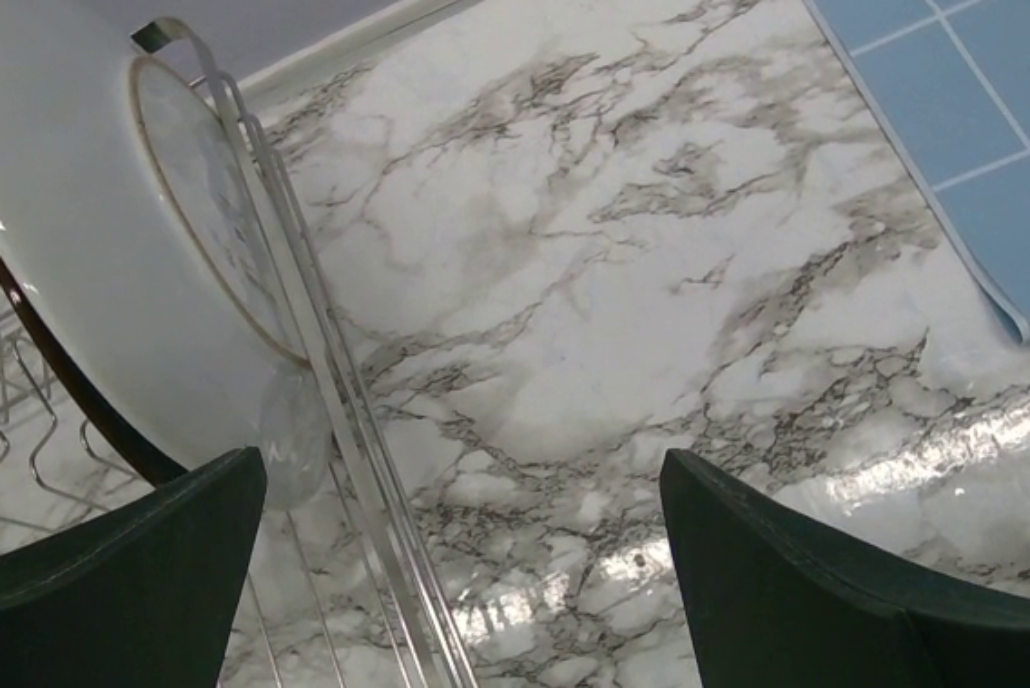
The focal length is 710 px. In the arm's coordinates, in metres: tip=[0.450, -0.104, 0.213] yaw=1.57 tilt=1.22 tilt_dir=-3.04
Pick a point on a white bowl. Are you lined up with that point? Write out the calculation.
White bowl: at (97, 171)
Spot straight below the gripper: (586, 550)
Gap right in the image ≈ -0.104 m
Gap up in the image ≈ 0.088 m
Image right, in the arm's axes = (cos(yaw), sin(yaw)) = (cos(1.57), sin(1.57)) = (0.001, 1.000)
Image up, in the arm's axes = (-sin(yaw), cos(yaw)) = (-1.000, 0.001)
Move = gap right × image right + gap up × image up = -0.104 × (0.001, 1.000) + 0.088 × (-1.000, 0.001) = (-0.088, -0.104) m
Goal = tip + move = (0.450, -0.104) + (-0.088, -0.104) = (0.362, -0.208) m
Length of the move = √((-0.088)² + (-0.104)²) = 0.136 m
Lined up (within 0.02 m)? 0.136 ≥ 0.02, so no
